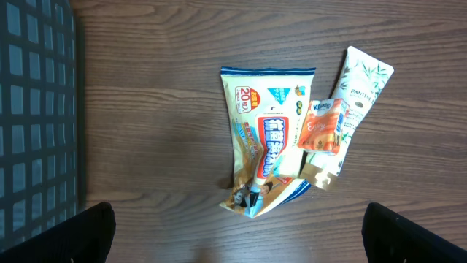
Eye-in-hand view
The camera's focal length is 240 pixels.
Should the orange packet at <319, 139> be moved right in order to line up with the stationary gripper? Answer yes or no.
Answer:
no
If the orange packet at <319, 139> marks the destination, how far should the snack pouch at <268, 91> travel left/right, up/down and forward/back as the camera sees it?
Answer:
7.2 cm right, then 6.6 cm down, then 0.0 cm forward
Should the orange packet at <319, 139> go down or up in the frame in order to reach the white Pantene tube at <365, 74>?
Answer:
up
